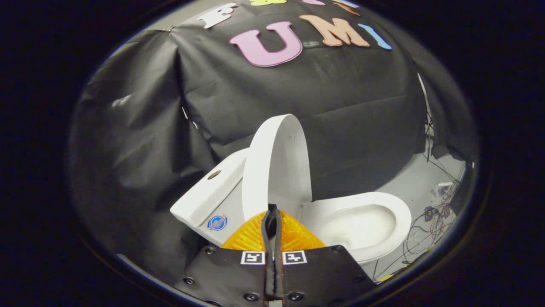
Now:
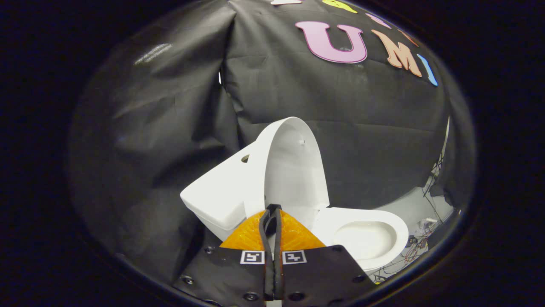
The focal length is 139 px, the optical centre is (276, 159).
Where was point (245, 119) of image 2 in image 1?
[216, 143]
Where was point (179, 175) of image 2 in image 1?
[172, 201]
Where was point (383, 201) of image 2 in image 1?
[383, 179]
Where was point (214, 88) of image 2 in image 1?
[181, 125]
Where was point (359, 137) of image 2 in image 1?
[326, 126]
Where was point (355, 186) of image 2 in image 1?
[344, 174]
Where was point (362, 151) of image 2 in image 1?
[335, 139]
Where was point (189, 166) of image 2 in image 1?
[178, 192]
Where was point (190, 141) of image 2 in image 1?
[172, 173]
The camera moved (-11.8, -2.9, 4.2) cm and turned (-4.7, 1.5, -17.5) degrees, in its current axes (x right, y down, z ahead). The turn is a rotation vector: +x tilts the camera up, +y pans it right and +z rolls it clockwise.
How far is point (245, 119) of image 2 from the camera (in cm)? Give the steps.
Same point in image 1: (216, 143)
Lens distortion: too large to triangulate
Depth ≈ 57.7 cm
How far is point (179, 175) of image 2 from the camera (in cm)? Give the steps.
Same point in image 1: (172, 201)
Lens distortion: too large to triangulate
Depth ≈ 28.9 cm
